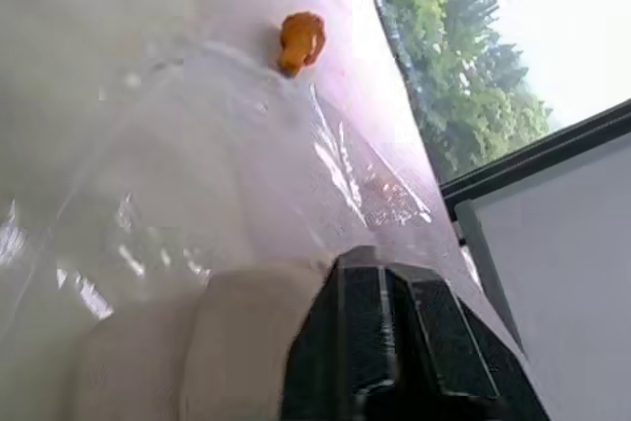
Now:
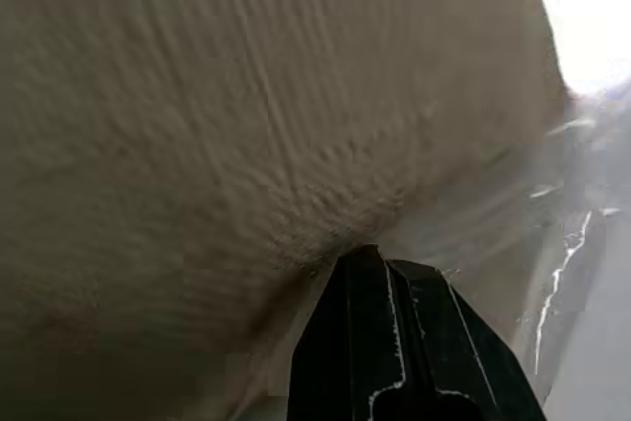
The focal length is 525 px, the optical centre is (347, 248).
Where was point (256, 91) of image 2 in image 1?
moved
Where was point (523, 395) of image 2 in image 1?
on the gripper
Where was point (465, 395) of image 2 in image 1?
on the gripper
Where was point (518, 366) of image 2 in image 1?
on the gripper
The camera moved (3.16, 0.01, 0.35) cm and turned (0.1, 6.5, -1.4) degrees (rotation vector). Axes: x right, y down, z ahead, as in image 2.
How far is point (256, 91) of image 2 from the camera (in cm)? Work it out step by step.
In image 1: it moved, so can't triangulate
Depth ≈ 6.8 cm
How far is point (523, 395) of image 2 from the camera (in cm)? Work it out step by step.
In image 1: it moves with the camera, so can't triangulate
Depth ≈ 6.6 cm
